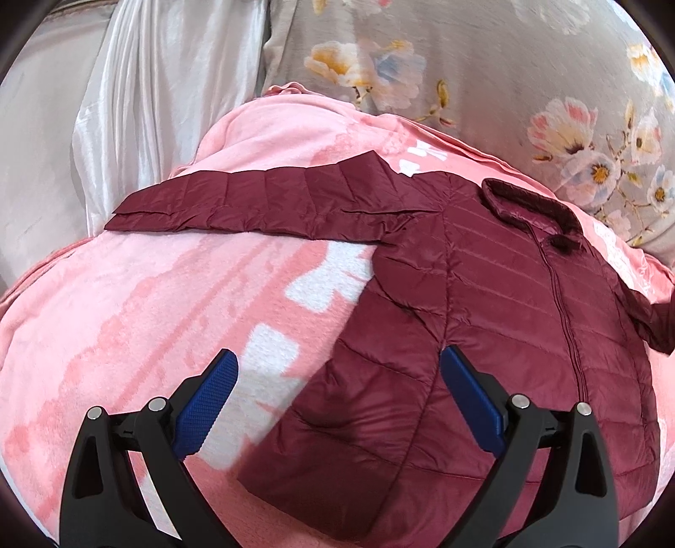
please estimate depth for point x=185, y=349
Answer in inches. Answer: 6.9
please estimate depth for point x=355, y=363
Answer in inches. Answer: 6.6
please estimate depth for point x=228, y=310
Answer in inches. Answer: 8.1
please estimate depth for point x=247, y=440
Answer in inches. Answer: 5.3
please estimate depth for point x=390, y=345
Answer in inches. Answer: 7.1
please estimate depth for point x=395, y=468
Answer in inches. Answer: 4.4
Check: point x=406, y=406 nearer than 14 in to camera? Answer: yes
